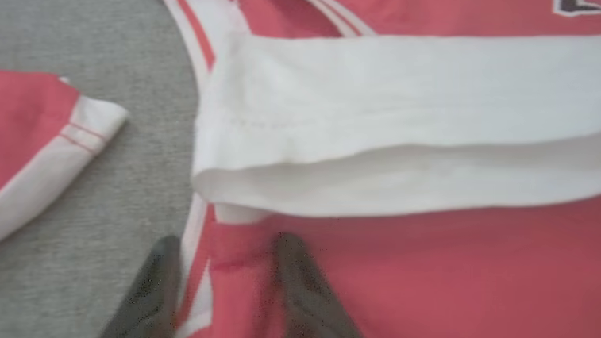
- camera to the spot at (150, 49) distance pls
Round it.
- 0.13 meters
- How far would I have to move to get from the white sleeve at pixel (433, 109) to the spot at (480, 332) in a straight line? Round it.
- 0.06 meters
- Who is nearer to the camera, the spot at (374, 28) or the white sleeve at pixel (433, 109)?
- the white sleeve at pixel (433, 109)
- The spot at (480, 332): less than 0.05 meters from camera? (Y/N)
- N
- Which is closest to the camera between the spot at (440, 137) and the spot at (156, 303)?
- the spot at (156, 303)
